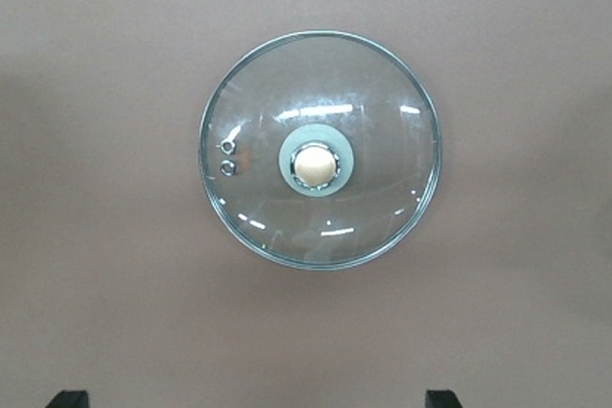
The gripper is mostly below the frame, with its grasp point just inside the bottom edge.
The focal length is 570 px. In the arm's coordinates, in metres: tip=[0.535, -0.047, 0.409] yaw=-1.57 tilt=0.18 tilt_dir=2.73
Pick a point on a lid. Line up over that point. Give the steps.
Lid: pixel (322, 134)
Going straight down, the gripper lands at: (312, 154)
Gap right in the picture ≈ 0.008 m
Gap up in the picture ≈ 0.015 m
Picture right, in the arm's axes = (cos(yaw), sin(yaw)) = (cos(-1.57), sin(-1.57)) = (0.001, -1.000)
Picture up, in the arm's axes = (-sin(yaw), cos(yaw)) = (1.000, 0.001)
Move = gap right * picture right + gap up * picture up = 0.008 * (0.001, -1.000) + 0.015 * (1.000, 0.001) = (0.015, -0.008) m
Goal = tip + move = (0.535, -0.047) + (0.015, -0.008) = (0.550, -0.055) m
Length of the move = sqrt(0.015^2 + (-0.008)^2) = 0.017 m
Lined up to begin with (within 0.02 m)? 0.017 < 0.02, so yes
